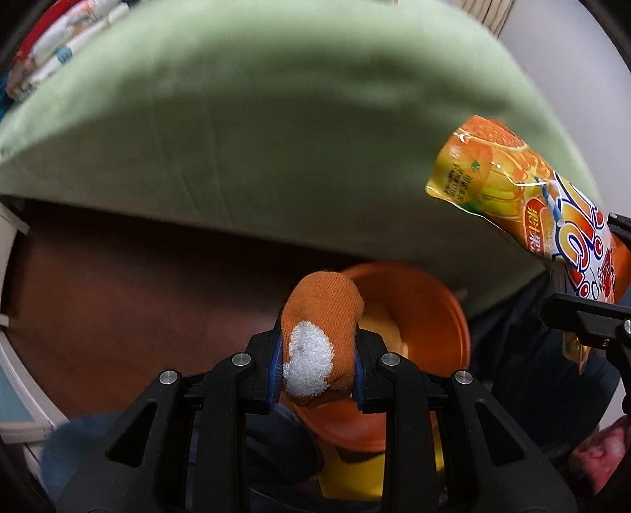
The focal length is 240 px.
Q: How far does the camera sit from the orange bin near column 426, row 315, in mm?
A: 336 mm
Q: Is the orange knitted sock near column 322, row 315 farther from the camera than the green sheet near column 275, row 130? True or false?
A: false
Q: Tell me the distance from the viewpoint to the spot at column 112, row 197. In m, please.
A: 0.260 m
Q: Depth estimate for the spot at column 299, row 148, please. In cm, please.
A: 16.2 cm
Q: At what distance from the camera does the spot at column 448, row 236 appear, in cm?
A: 21.5 cm
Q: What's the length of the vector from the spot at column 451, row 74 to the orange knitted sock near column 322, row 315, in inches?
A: 5.9 in
